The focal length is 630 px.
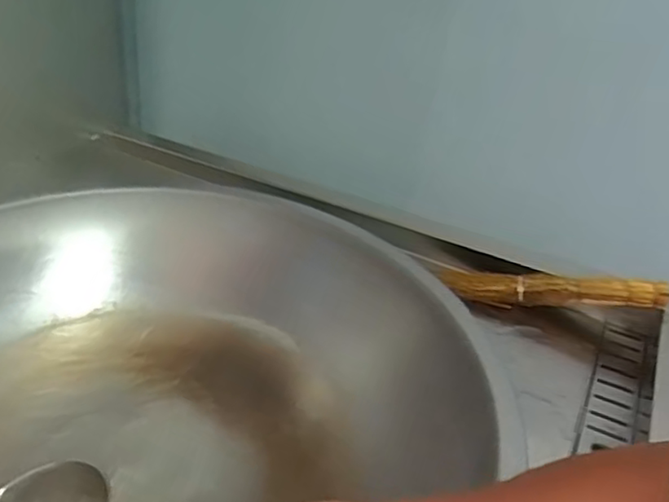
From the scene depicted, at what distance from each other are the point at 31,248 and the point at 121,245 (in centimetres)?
14.7

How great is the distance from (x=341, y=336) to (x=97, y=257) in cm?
45.2

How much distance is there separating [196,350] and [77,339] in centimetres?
20.2

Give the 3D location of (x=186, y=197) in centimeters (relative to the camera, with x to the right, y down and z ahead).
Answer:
(-26.2, -9.4, 108.9)

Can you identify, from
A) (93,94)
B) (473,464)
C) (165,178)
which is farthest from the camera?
(93,94)

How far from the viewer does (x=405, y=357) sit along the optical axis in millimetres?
870

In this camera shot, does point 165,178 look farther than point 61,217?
Yes

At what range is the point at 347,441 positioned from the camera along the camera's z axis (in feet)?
2.816

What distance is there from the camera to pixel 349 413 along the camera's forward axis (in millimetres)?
871

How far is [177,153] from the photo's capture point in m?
1.317

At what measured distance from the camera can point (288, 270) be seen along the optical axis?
1.037 m

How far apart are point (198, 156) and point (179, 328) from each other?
0.419 m

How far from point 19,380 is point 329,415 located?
490 millimetres

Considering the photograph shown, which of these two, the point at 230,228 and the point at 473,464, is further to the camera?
the point at 230,228

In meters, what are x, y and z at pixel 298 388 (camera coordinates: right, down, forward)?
(-0.057, 0.215, 0.977)

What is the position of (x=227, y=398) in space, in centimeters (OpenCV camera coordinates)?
(-17.5, 24.2, 101.4)

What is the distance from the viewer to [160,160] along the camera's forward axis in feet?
4.338

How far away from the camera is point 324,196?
3.867 feet

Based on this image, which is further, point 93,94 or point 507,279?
point 93,94

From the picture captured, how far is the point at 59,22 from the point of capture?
1.245 meters

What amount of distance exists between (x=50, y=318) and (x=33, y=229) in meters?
0.152

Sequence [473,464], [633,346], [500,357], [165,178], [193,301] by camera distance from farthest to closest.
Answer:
[165,178] → [193,301] → [633,346] → [500,357] → [473,464]

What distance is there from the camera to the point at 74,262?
1.053m
